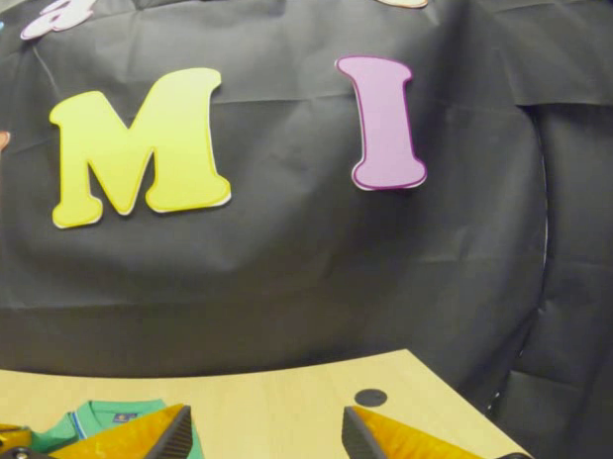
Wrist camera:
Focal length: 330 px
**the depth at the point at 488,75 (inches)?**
Somewhere near 25.0 inches.

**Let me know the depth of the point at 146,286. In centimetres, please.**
Close to 50.0 centimetres.

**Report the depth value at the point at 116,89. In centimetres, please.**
Close to 50.6 centimetres.

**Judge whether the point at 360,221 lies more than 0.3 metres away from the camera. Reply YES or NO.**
YES

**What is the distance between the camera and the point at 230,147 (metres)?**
0.536 metres.

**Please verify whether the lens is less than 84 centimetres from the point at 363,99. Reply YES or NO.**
YES

